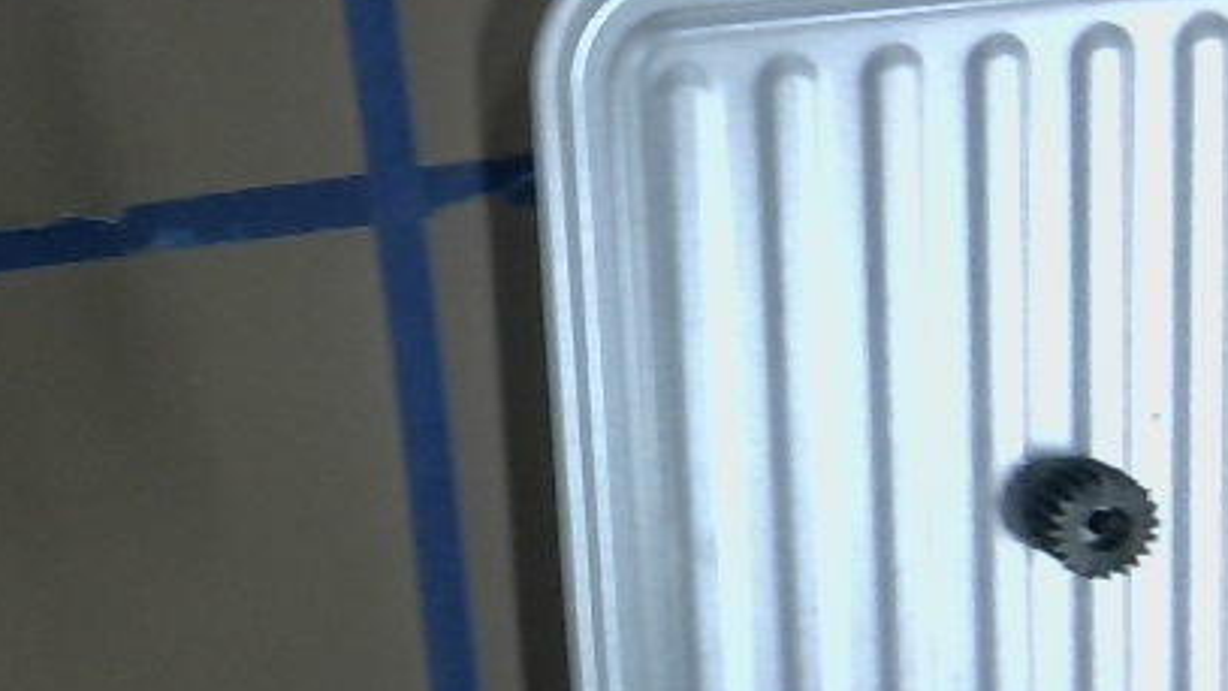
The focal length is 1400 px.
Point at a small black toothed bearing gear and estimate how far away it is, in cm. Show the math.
Pixel: (1075, 511)
Endpoints: (1054, 556), (1109, 466)
Apparent size = √((1109 - 1054)² + (556 - 466)²) = 105 px
Physical size ≈ 2.1 cm
Distance = focal length · physical size / apparent size = 1400 · 2.1 / 105 = 28.0 cm
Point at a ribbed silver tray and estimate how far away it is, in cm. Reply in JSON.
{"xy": [942, 188], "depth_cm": 27.1}
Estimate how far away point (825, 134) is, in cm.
26.9
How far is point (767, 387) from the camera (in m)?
0.276
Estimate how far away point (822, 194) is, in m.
0.270
